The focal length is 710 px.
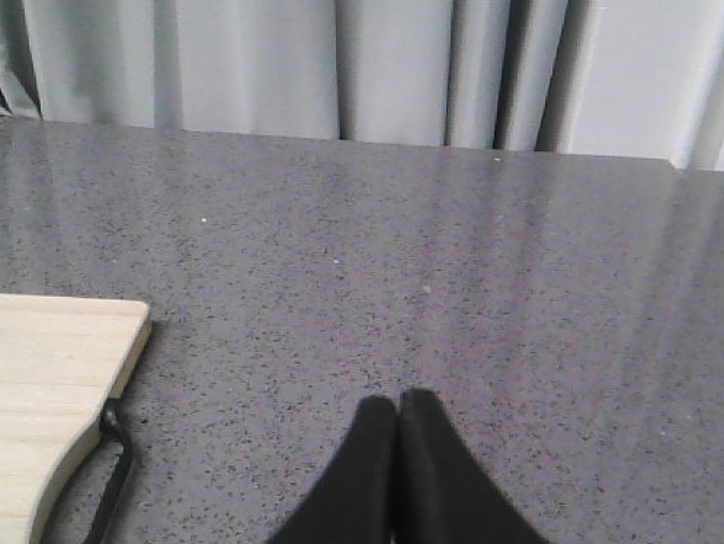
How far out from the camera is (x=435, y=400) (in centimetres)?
10.8

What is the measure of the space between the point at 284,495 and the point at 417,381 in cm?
10.9

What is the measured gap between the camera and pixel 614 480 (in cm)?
35.7

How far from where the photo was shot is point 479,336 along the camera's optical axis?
0.456 meters

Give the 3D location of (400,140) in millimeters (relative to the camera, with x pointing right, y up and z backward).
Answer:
(40, 138, -742)

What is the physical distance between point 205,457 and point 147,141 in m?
0.424

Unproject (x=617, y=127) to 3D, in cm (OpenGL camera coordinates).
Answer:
(26.7, 15.1, -72.9)

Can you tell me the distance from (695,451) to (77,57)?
2.070 ft

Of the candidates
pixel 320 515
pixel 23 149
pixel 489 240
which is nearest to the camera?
pixel 320 515

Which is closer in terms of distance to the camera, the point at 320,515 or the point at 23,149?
the point at 320,515

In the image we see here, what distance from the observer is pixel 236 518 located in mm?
330

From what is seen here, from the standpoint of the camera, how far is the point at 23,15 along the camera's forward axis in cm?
67.6

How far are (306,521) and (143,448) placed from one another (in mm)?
308

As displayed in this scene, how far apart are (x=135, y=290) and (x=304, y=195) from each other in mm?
187

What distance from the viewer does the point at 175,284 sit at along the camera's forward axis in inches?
19.27

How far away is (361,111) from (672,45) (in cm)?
31.4

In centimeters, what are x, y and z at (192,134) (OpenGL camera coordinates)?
(-16.9, 13.7, -72.2)

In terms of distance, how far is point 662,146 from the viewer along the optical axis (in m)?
0.736

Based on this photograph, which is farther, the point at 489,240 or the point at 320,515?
the point at 489,240

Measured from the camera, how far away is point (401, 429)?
0.099 m

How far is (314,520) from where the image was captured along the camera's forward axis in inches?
3.09

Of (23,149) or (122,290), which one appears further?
(23,149)

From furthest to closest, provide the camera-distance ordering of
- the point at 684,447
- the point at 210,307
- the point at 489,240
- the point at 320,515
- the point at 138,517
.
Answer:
1. the point at 489,240
2. the point at 210,307
3. the point at 684,447
4. the point at 138,517
5. the point at 320,515
